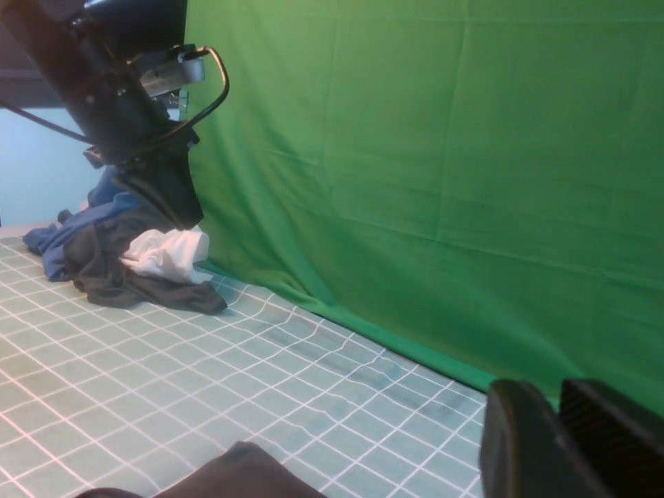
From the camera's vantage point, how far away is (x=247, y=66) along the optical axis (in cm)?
93.3

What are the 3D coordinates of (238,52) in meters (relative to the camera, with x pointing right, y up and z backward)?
(-0.140, 0.293, -0.942)

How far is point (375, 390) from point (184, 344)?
0.246 meters

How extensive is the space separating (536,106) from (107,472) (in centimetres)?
56.6

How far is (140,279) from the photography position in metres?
0.900

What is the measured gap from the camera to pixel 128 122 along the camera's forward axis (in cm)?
49.3

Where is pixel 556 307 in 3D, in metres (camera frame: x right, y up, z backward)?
(0.255, -0.067, -0.720)

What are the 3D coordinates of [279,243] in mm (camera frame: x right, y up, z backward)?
(-80, 8, -949)

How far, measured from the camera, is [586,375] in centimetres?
71.2

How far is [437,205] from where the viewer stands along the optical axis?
78.6cm

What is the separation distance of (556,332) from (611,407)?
0.666 metres

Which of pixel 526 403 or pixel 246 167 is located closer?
pixel 526 403

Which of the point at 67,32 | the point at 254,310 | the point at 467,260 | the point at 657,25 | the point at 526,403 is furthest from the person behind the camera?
the point at 254,310

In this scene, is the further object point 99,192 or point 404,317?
point 99,192

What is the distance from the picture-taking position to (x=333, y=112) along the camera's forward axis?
0.855m

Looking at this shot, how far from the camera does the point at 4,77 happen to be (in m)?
1.096

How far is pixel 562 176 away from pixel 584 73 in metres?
0.107

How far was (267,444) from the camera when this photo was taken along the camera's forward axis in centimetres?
61.3

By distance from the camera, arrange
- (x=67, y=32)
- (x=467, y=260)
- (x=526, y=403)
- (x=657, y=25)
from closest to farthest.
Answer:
(x=526, y=403), (x=67, y=32), (x=657, y=25), (x=467, y=260)

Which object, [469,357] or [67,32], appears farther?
[469,357]

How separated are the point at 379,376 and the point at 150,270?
1.215ft

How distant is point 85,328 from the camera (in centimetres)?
79.0

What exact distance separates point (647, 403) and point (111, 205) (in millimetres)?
781
